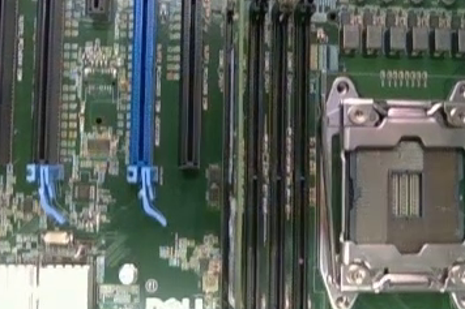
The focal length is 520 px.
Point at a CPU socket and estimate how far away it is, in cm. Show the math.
Location: (408, 211)
Edges: (410, 101), (410, 291)
Span in pixels = 291 - 101 = 190 px
Physical span ≈ 8.4 cm
Distance from the camera = focal length * physical span / span in pixels = 520 * 8.4 / 190 = 23.0 cm
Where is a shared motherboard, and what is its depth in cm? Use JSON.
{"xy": [282, 88], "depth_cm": 22.8}
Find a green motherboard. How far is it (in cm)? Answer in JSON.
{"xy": [149, 301], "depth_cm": 22.2}
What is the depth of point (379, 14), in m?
0.234
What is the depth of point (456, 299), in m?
0.228
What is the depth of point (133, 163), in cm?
21.7
